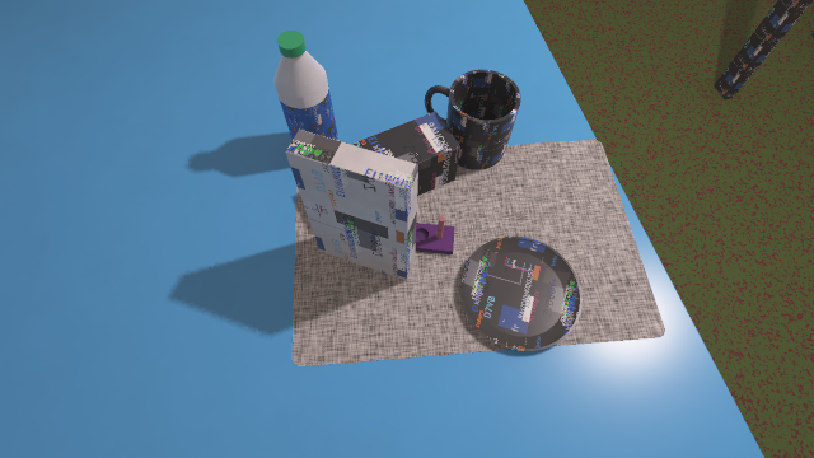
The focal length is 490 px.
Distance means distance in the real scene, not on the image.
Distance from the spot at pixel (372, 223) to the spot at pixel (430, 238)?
Around 0.139 m.
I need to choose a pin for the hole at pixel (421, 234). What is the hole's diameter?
Around 0.018 m.
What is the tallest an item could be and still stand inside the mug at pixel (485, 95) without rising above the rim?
Around 0.094 m.
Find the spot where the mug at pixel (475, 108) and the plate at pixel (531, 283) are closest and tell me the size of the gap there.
Around 0.114 m.
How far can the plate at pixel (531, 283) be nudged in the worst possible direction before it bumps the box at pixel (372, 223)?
Around 0.061 m.
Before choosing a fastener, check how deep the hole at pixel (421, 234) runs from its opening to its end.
Around 0.007 m.
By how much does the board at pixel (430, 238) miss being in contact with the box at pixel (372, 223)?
Around 0.010 m.
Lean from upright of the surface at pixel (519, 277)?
Around 90°.
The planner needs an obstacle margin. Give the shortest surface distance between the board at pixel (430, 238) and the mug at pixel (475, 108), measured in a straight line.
Around 0.100 m.
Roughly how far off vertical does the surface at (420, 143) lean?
Around 90°.
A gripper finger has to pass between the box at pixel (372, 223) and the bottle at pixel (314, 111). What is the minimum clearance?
Around 0.115 m.
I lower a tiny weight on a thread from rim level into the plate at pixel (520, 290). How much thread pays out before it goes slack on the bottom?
Around 0.008 m.
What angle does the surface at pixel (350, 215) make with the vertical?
Around 0°.
